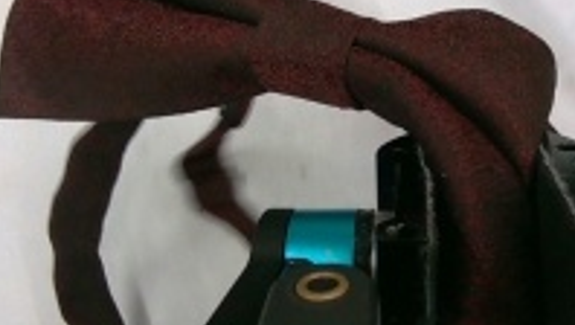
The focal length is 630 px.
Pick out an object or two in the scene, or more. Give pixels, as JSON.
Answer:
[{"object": "dark red bow tie", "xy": [277, 62]}]

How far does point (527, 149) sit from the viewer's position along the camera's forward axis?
0.08 metres

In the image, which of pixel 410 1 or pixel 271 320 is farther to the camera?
pixel 410 1

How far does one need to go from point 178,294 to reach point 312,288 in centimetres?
11.6

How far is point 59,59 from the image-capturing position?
0.344 ft

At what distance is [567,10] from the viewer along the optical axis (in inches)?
6.84

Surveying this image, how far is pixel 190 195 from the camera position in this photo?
19.0cm

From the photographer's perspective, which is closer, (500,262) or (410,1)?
(500,262)

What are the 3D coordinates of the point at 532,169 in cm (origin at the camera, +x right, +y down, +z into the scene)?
(3.3, 0.1, 8.1)

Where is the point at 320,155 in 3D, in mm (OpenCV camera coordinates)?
(10, -2, 182)

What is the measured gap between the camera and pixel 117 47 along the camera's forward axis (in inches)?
3.97

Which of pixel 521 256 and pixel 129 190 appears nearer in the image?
pixel 521 256

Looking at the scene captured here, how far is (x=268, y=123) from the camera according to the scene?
191mm

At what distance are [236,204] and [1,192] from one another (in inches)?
2.96

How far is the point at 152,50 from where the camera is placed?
9.9cm

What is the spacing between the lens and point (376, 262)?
2.88 inches

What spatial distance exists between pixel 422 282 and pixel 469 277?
1.1cm
